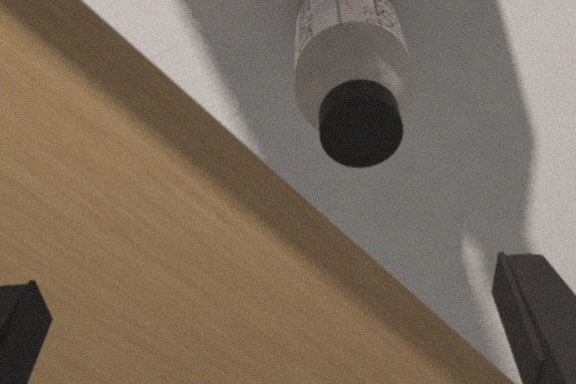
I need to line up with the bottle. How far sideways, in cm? 2.5 to the right
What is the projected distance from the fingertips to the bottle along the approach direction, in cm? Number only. 12.9
